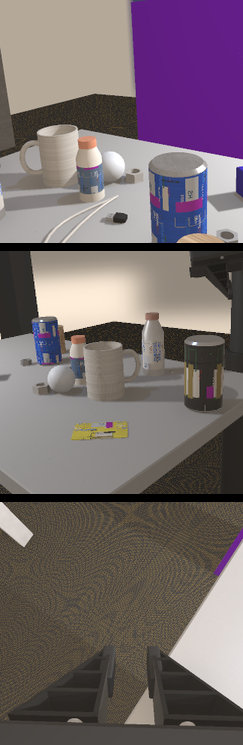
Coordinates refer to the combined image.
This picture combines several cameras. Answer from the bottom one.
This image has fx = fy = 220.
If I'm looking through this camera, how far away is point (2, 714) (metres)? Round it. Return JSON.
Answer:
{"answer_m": 1.3}
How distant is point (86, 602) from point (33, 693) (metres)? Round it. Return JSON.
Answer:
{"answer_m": 0.6}
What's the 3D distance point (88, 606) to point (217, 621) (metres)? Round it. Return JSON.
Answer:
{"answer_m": 1.1}
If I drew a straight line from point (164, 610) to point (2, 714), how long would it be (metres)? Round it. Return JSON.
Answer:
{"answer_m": 1.1}
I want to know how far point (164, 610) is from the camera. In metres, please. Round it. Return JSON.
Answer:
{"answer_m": 1.2}
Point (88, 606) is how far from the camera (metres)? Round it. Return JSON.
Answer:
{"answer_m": 1.3}
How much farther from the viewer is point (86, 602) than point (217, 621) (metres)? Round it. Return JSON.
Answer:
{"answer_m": 1.0}
